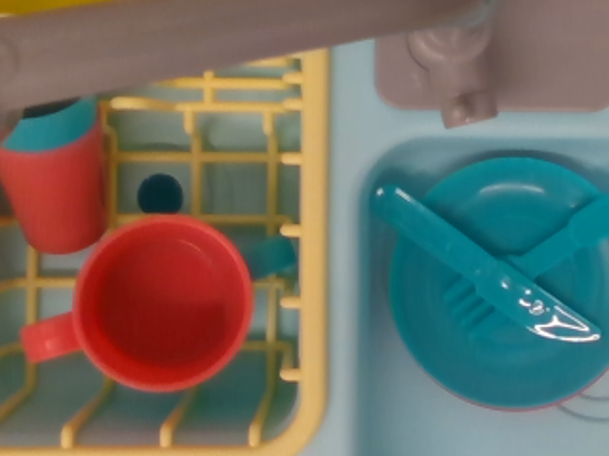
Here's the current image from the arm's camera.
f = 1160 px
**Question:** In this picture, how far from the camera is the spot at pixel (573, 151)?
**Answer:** around 44.7 centimetres

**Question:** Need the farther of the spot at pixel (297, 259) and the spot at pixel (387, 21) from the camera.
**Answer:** the spot at pixel (297, 259)

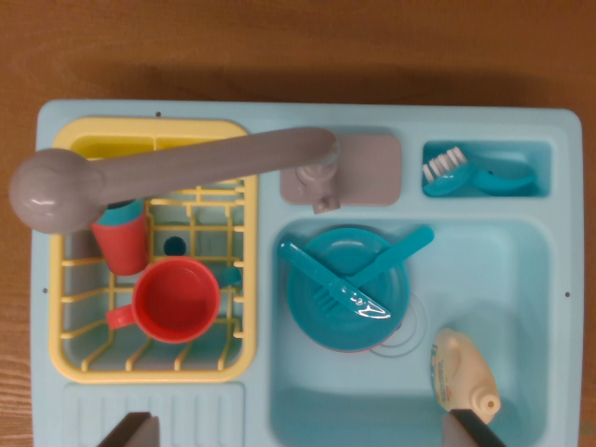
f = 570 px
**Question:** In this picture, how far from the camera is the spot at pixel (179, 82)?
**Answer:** around 49.9 centimetres

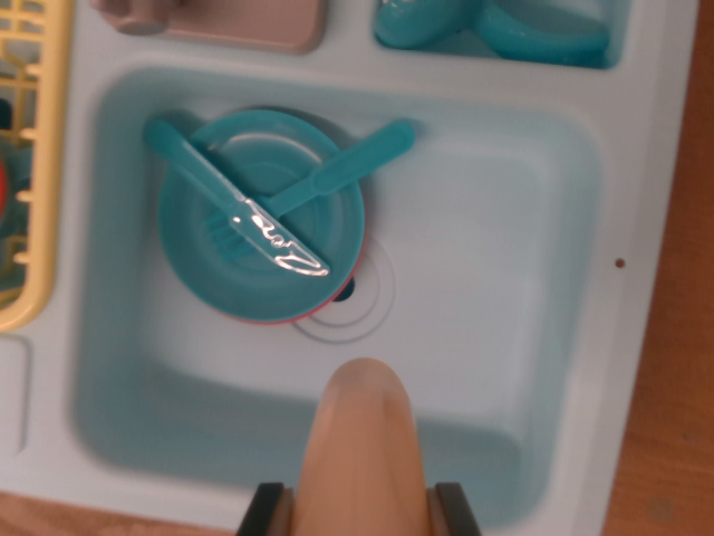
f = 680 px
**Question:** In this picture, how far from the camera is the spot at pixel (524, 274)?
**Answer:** around 32.4 centimetres

